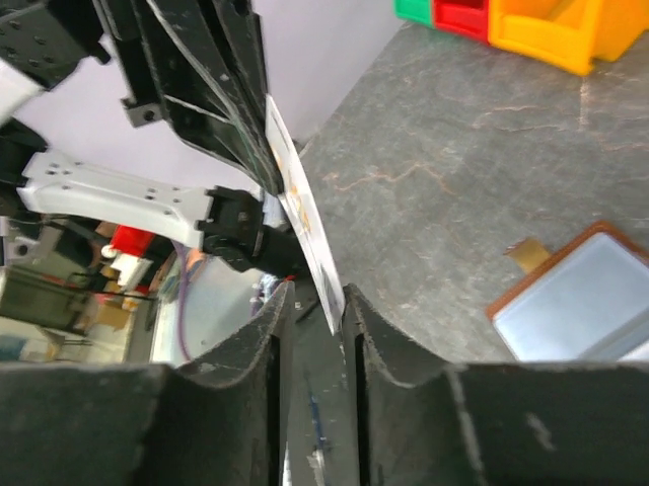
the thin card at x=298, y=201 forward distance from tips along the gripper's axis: 4 cm
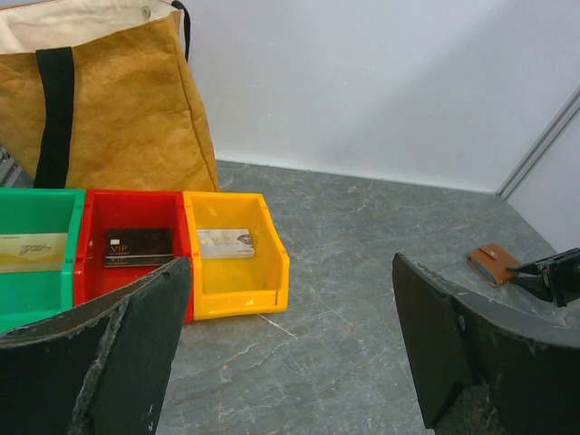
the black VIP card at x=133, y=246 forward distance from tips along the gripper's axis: 21 cm
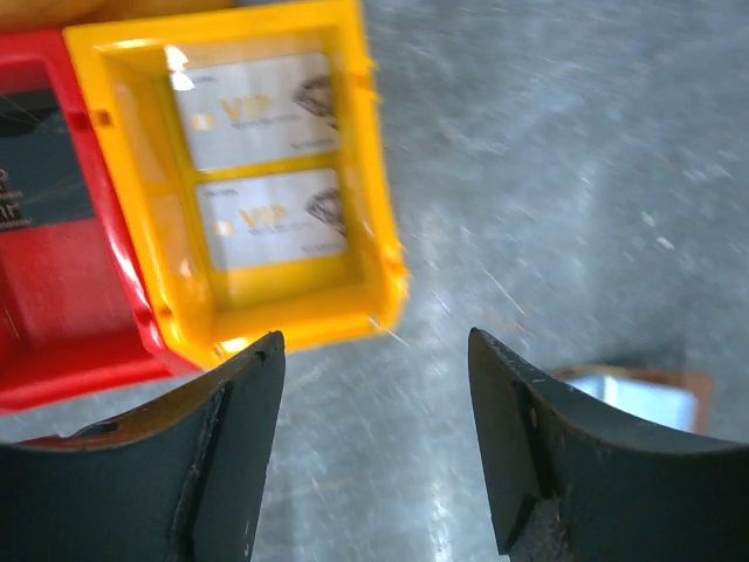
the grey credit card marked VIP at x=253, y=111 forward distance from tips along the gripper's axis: 16 cm
